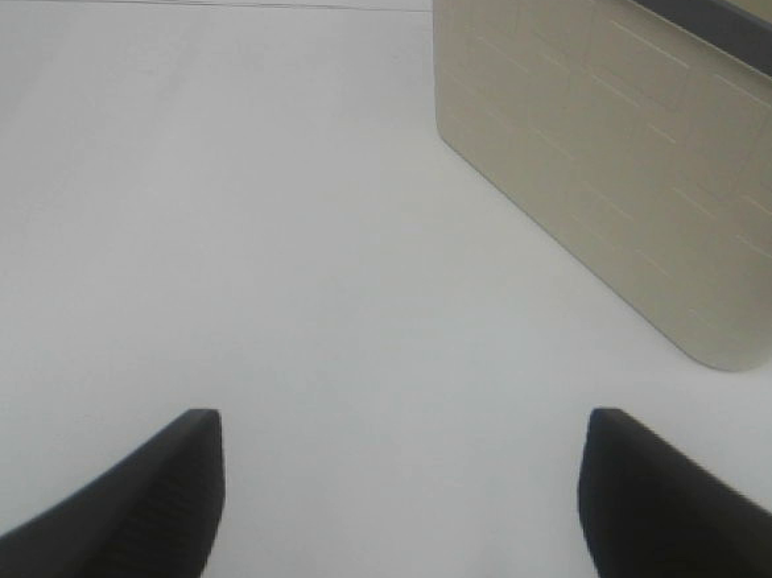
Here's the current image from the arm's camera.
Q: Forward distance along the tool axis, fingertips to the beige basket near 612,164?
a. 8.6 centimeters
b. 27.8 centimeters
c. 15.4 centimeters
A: b.
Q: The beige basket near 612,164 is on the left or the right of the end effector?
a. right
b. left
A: a.
